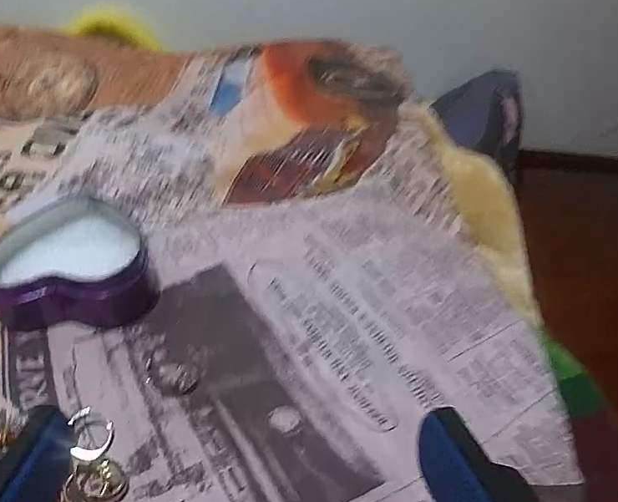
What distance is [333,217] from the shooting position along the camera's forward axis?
35.1 cm

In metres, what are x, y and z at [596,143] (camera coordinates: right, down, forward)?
(1.118, -0.422, 1.743)

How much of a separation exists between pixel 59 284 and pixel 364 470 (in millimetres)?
180

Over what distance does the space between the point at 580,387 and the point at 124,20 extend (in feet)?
4.734

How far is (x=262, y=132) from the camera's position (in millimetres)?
581

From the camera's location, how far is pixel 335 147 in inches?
19.01

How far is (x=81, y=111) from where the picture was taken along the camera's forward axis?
588mm

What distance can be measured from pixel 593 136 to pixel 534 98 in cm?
34.2

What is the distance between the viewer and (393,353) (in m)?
0.252

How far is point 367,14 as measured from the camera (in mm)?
1390

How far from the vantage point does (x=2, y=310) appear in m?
0.250

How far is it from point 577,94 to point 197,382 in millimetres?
1828

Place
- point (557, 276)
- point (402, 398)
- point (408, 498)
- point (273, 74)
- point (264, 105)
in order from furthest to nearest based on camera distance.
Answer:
1. point (557, 276)
2. point (273, 74)
3. point (264, 105)
4. point (402, 398)
5. point (408, 498)

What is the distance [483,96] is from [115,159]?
1220mm

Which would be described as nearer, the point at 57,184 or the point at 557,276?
the point at 57,184

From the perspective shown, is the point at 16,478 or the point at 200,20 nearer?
the point at 16,478

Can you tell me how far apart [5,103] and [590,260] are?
4.976 ft

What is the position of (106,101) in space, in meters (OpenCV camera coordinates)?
(-0.252, -0.194, 0.602)

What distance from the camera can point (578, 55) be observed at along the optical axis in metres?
1.521

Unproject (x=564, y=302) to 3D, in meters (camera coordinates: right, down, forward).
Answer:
(0.691, 0.127, 1.262)

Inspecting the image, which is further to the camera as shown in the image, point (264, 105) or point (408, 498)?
point (264, 105)

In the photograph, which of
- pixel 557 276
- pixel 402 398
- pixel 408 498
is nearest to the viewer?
pixel 408 498

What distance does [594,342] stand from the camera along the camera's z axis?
1.149 m
